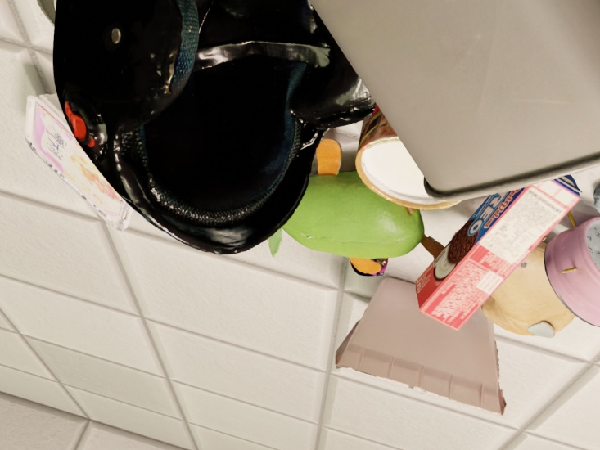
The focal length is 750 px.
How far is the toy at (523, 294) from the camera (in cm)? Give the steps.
Edge pixels: (547, 244), (483, 313)
Physical span ≈ 11.3 cm
Span in the image = √((547 − 483)² + (313 − 244)²) = 94 px
Distance from the camera = focal length × physical span / span in the image = 750 × 11.3 / 94 = 90.2 cm
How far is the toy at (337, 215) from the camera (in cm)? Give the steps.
Edge pixels: (309, 180), (425, 243)
Physical span ≈ 15.4 cm
Span in the image = √((425 − 309)² + (243 − 180)²) = 132 px
Distance from the camera = focal length × physical span / span in the image = 750 × 15.4 / 132 = 87.5 cm
